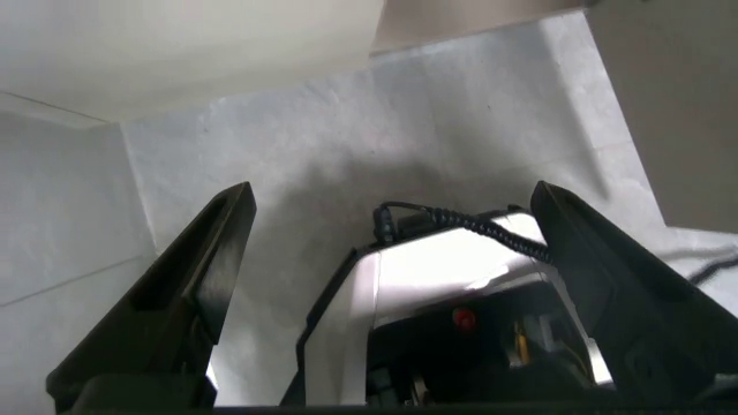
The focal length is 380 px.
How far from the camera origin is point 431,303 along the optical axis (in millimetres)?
493

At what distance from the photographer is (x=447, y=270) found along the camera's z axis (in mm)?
489

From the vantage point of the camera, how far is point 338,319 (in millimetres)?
484

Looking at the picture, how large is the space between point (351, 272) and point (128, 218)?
41.0cm

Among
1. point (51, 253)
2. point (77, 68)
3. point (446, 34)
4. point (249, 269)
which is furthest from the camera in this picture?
point (249, 269)

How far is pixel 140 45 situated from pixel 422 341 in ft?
1.50

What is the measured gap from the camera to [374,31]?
0.46 metres

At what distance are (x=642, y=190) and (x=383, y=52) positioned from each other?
603 mm

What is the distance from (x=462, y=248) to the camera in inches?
19.09

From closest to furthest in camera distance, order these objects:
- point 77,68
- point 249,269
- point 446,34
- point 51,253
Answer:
point 77,68, point 51,253, point 446,34, point 249,269

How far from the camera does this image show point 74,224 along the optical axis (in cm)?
49.0

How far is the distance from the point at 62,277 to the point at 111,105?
0.734ft

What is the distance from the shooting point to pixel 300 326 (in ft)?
2.38

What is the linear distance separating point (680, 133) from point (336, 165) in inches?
21.41

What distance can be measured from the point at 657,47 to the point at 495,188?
1.063 feet

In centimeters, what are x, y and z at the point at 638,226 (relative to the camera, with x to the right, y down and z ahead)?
(55.6, 3.1, 76.7)

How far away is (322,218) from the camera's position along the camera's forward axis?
710 millimetres

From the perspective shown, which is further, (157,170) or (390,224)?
(157,170)

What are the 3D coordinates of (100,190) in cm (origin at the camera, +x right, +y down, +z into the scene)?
(-40.8, -3.1, 56.4)

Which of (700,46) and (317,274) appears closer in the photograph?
(700,46)

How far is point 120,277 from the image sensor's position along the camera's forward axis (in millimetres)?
565

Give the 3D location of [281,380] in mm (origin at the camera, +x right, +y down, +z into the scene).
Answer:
(-170, 331, 728)

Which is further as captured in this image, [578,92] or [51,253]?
[578,92]
